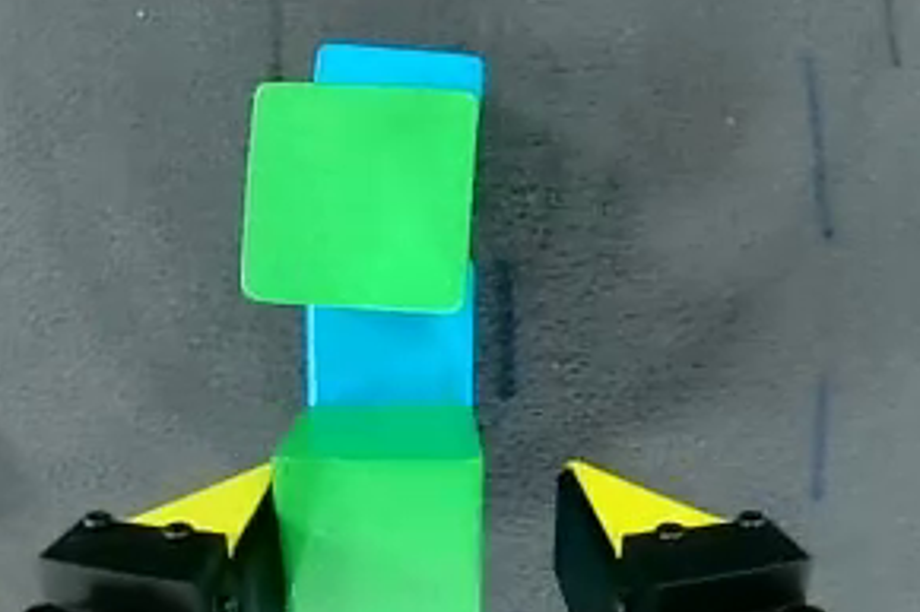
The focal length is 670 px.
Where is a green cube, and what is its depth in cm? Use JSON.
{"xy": [360, 172], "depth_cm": 8.6}
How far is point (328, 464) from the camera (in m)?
0.086
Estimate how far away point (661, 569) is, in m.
0.071
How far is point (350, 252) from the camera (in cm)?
8.6
